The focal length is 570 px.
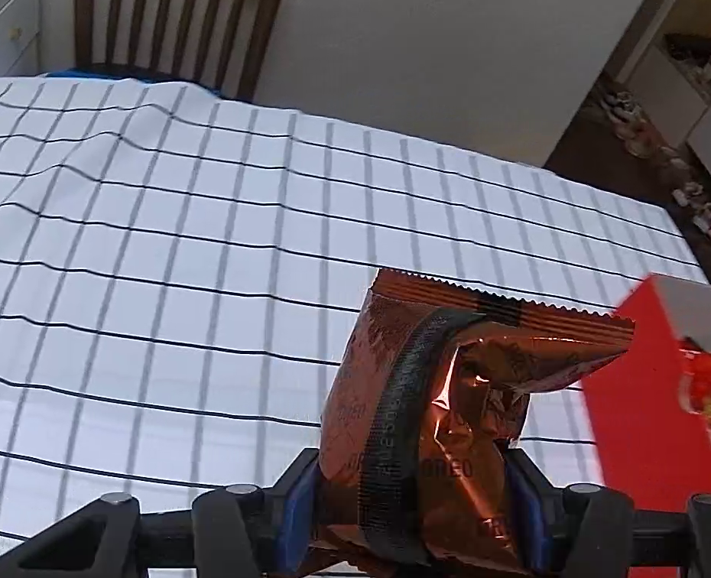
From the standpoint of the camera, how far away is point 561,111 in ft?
4.339

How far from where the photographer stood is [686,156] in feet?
7.687

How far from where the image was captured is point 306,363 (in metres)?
0.378

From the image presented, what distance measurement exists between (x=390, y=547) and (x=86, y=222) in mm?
373

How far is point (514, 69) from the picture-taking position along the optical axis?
122.2cm

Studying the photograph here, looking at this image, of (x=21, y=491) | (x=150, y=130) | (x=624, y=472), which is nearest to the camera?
(x=21, y=491)

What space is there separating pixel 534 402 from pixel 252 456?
210mm

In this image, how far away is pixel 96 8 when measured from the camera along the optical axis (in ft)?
3.256

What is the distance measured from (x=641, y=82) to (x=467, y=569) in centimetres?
317.7

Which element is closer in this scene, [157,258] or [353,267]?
[157,258]

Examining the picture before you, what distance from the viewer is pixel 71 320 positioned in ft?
1.141

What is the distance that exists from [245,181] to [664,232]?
486 millimetres

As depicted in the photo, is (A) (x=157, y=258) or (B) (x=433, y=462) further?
(A) (x=157, y=258)

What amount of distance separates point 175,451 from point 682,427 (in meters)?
0.310

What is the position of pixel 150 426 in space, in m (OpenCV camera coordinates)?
(-0.123, 0.080, 0.320)

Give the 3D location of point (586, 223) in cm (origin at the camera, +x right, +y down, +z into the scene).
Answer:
(24.4, -7.2, 57.4)

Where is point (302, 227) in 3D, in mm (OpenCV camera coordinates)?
(-43, -49, 454)

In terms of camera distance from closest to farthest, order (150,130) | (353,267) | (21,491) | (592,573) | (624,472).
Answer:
(592,573)
(21,491)
(624,472)
(353,267)
(150,130)

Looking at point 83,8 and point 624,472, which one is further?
point 83,8

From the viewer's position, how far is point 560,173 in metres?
2.084

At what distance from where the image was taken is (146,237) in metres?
0.408

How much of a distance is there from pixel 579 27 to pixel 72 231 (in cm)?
116.7

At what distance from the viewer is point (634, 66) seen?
2.697 meters
